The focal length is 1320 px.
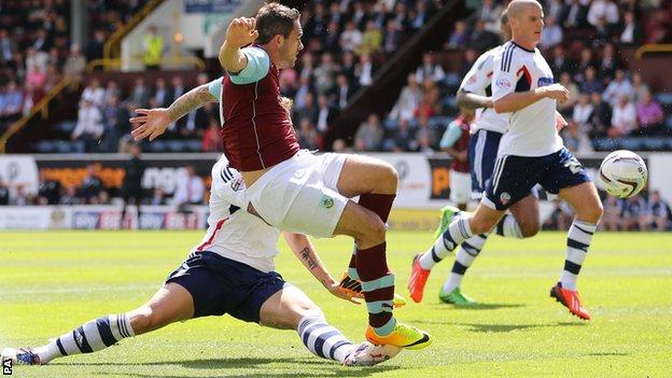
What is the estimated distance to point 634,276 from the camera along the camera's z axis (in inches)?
575

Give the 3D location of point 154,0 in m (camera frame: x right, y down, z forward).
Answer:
(-5.45, -5.66, 39.78)

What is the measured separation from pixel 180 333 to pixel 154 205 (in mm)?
21320

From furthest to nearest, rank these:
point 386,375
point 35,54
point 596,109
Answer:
point 35,54
point 596,109
point 386,375

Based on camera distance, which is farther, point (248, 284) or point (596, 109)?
point (596, 109)

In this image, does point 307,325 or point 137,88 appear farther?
point 137,88

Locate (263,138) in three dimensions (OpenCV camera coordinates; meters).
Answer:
(-0.40, -0.28, 7.26)

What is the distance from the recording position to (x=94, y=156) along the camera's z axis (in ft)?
105

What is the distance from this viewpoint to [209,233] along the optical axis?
313 inches

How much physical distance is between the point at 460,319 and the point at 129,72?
26.7m

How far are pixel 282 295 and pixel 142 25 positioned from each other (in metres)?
32.1

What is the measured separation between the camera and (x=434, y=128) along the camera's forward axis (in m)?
28.8

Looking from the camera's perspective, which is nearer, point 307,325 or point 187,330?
point 307,325

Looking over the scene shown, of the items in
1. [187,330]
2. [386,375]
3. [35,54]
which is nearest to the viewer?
[386,375]

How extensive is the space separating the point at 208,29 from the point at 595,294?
2654 centimetres

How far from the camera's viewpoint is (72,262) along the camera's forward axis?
58.2 ft

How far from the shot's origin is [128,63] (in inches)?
1519

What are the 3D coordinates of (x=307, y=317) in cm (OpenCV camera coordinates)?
(-16, 74, 762)

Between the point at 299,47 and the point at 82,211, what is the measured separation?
24.7m

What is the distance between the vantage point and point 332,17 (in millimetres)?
33844

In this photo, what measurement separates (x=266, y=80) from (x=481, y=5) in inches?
1020

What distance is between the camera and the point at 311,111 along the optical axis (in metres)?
31.0

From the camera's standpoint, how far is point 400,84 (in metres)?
32.3
